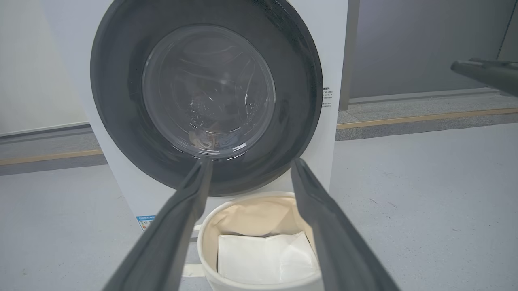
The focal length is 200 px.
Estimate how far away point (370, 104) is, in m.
1.373
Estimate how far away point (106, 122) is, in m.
0.421
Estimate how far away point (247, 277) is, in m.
0.474
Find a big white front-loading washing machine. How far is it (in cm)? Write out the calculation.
Location: (205, 76)
Endpoints: (87, 114), (336, 114)
Span in pixels = 336 - 87 = 249 px
Physical span ≈ 58.9 cm
Depth = focal length · physical span / span in pixels = 200 · 58.9 / 249 = 47.3 cm
